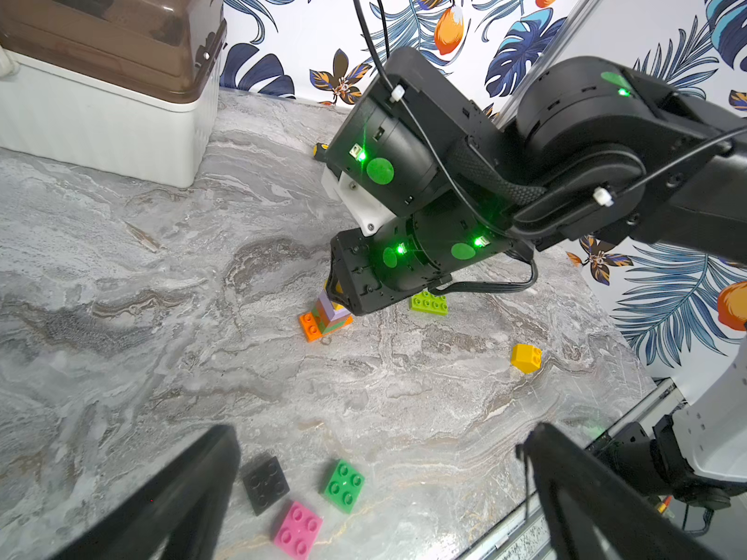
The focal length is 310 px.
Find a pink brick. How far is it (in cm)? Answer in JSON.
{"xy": [299, 529], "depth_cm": 27.8}
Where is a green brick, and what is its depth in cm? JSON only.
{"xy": [346, 483], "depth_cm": 30.8}
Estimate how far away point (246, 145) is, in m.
0.504
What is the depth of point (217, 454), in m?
0.085
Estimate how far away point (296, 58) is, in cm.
59.7
